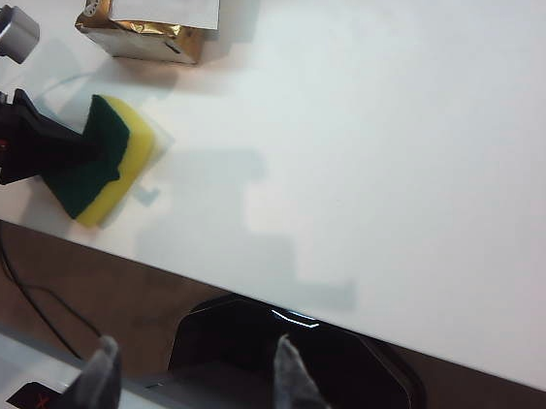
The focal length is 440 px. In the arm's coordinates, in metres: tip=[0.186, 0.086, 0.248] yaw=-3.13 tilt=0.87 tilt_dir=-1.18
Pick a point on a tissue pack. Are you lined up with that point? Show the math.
Tissue pack: pixel (153, 2)
Where the gripper would land if lowered vertically: (363, 306)
Gap right in the image ≈ -0.141 m
Gap up in the image ≈ 0.226 m
Image right, in the arm's axes = (cos(yaw), sin(yaw)) = (cos(-3.13), sin(-3.13)) = (-1.000, -0.012)
Image up, in the arm's axes = (-sin(yaw), cos(yaw)) = (0.012, -1.000)
Move = gap right * image right + gap up * image up = -0.141 * (-1.000, -0.012) + 0.226 * (0.012, -1.000) = (0.144, -0.224) m
New position = tip + move = (0.186, 0.086) + (0.144, -0.224) = (0.330, -0.138) m
Length of the move = sqrt(0.144^2 + (-0.224)^2) = 0.266 m
Lined up (within 0.02 m)? 0.266 >= 0.02, so no
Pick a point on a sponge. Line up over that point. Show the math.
Sponge: pixel (111, 167)
Where the gripper would land if lowered vertically: (363, 306)
Gap right in the image ≈ -0.201 m
Gap up in the image ≈ 0.106 m
Image right, in the arm's axes = (cos(yaw), sin(yaw)) = (cos(-3.13), sin(-3.13)) = (-1.000, -0.012)
Image up, in the arm's axes = (-sin(yaw), cos(yaw)) = (0.012, -1.000)
Move = gap right * image right + gap up * image up = -0.201 * (-1.000, -0.012) + 0.106 * (0.012, -1.000) = (0.202, -0.104) m
New position = tip + move = (0.186, 0.086) + (0.202, -0.104) = (0.388, -0.018) m
Length of the move = sqrt(0.202^2 + (-0.104)^2) = 0.227 m
Lined up before the move (within 0.02 m)? 0.227 >= 0.02, so no
